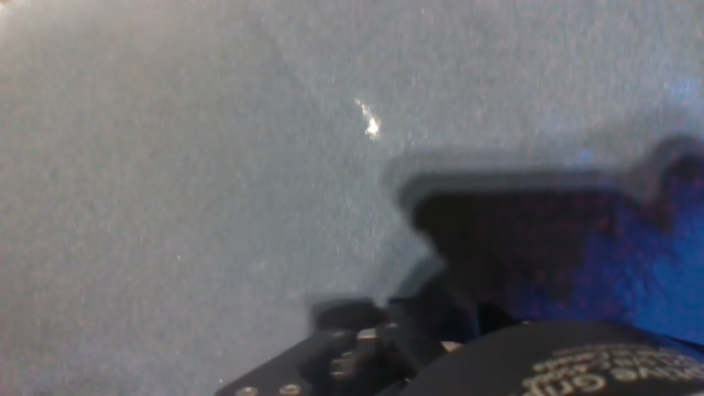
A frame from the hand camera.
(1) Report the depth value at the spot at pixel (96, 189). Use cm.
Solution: The spot at pixel (96, 189) sits about 22.8 cm away.
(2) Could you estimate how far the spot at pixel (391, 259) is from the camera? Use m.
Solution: Depth: 0.226 m.
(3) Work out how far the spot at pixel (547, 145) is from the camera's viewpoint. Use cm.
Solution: 21.9 cm from the camera.
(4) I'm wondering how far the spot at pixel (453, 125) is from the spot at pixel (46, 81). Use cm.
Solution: They're about 18.4 cm apart.
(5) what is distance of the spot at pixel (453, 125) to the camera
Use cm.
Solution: I'd say 22.0 cm.
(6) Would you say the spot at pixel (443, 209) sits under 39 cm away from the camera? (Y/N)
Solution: Y
